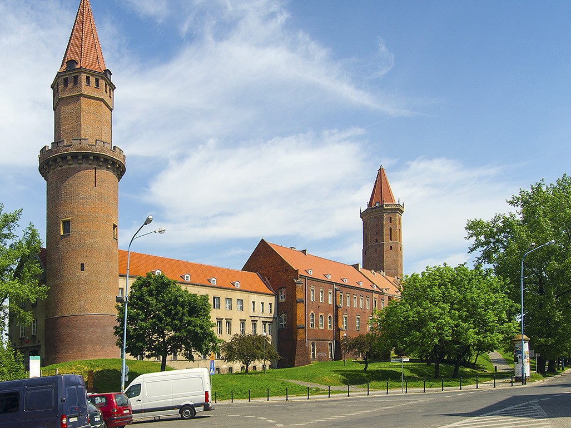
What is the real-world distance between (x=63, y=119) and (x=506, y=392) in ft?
135

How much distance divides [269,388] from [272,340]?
3318cm

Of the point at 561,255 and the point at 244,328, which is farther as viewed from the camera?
the point at 244,328

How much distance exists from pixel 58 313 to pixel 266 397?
20.9m

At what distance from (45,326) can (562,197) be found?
152ft

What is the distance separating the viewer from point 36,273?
5202 cm

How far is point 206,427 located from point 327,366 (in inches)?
1731

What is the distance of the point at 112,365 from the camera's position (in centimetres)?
4763

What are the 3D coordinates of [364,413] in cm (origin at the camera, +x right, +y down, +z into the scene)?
(312, 794, 2496)

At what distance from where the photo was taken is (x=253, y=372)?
60.0 m

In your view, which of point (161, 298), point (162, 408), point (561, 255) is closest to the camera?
point (162, 408)

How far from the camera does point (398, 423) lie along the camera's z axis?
2028 cm

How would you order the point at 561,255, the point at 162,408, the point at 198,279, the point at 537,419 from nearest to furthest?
the point at 537,419 → the point at 162,408 → the point at 561,255 → the point at 198,279

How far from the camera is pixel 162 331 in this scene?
44.2m

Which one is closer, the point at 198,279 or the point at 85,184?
the point at 85,184

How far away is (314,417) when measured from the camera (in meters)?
24.2

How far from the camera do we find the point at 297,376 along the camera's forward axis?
51.0m

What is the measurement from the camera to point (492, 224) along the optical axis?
196 feet

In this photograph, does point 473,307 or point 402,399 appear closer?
point 402,399

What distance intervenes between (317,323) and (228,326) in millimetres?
13453

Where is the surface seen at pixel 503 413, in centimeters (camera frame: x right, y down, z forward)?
(750, 687, 2188)

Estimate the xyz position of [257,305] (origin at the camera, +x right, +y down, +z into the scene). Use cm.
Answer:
(-340, 1088, 7407)

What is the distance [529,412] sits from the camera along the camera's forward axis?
21581mm
